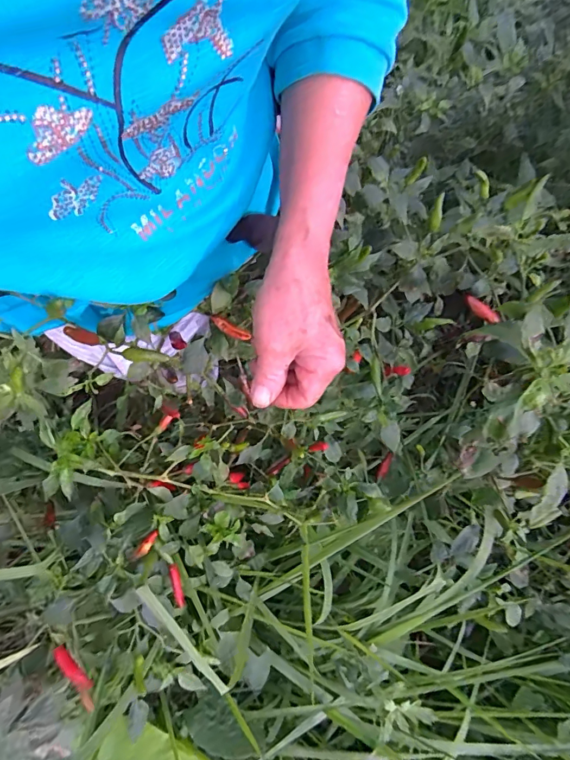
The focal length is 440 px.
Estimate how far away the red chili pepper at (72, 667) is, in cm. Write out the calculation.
Edge pixels: (55, 647), (87, 690)
Actual size ≈ 5.0 cm
Size in pixels = sqrt((87 - 55)^2 + (690 - 647)^2) = 54 px
Depth = focal length * actual size / size in pixels = 440 * 5.0 / 54 = 40.7 cm
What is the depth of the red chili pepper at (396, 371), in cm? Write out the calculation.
Edge pixels: (385, 370), (411, 370)
Actual size ≈ 2.8 cm
Size in pixels = 411 - 385 = 26 px
Depth = focal length * actual size / size in pixels = 440 * 2.8 / 26 = 47.4 cm
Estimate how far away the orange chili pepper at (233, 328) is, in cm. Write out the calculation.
Edge pixels: (210, 318), (250, 340)
Actual size ≈ 4.3 cm
Size in pixels = sqrt((250 - 210)^2 + (340 - 318)^2) = 46 px
Depth = focal length * actual size / size in pixels = 440 * 4.3 / 46 = 41.1 cm
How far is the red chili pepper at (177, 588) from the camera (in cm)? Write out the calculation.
Edge pixels: (172, 563), (181, 608)
Actual size ≈ 5.0 cm
Size in pixels = sqrt((181 - 172)^2 + (608 - 563)^2) = 46 px
Depth = focal length * actual size / size in pixels = 440 * 5.0 / 46 = 47.8 cm
